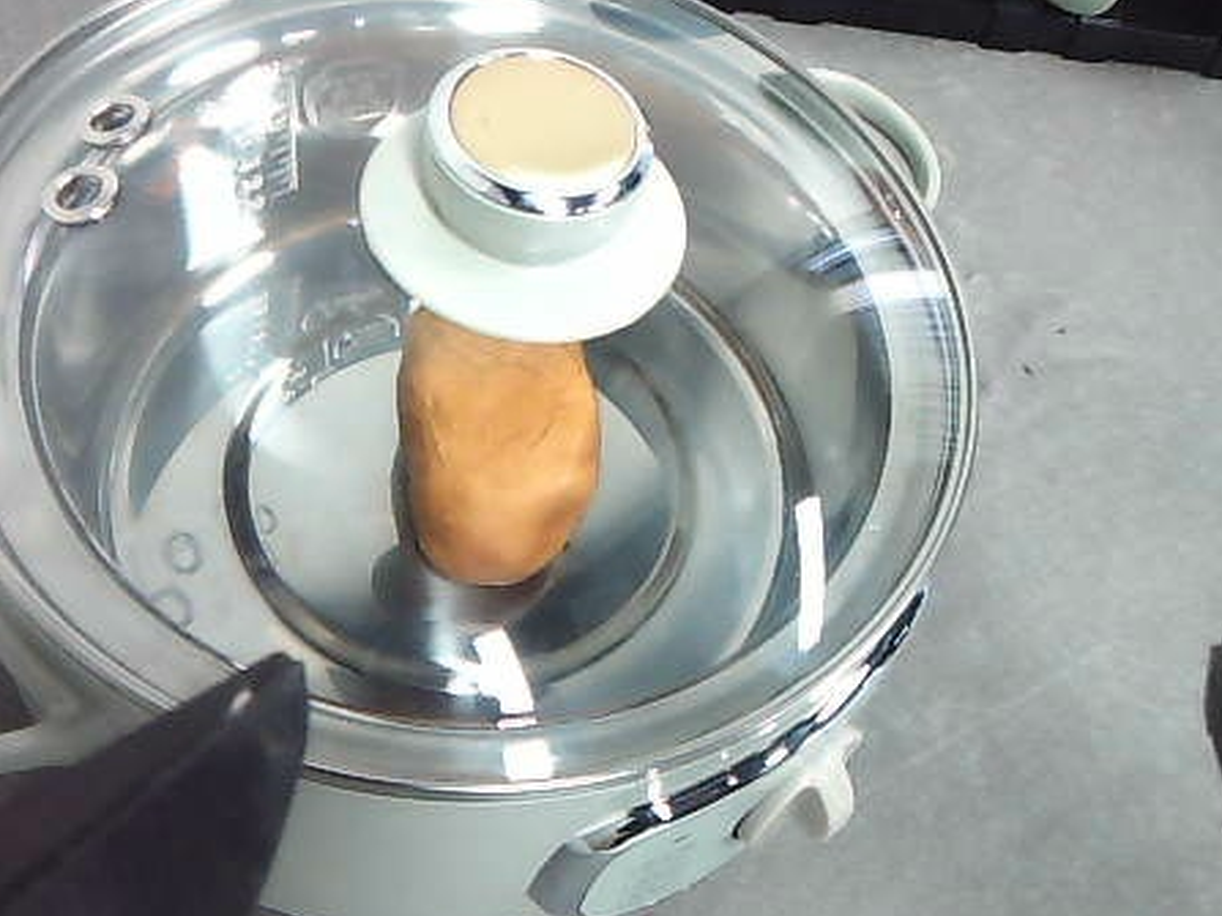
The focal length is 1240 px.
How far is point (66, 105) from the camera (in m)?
0.296
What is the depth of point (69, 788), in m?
0.095
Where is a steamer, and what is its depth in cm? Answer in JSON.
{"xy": [416, 466], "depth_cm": 32.8}
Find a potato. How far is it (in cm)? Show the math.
Pixel: (498, 441)
Opposite edges: (400, 448), (600, 448)
Size in pixels = 600 − 400 = 200 px
Real size ≈ 5.3 cm
Depth = focal length × real size ÷ size in pixels = 1240 × 5.3 ÷ 200 = 32.9 cm
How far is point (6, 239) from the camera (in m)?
0.280
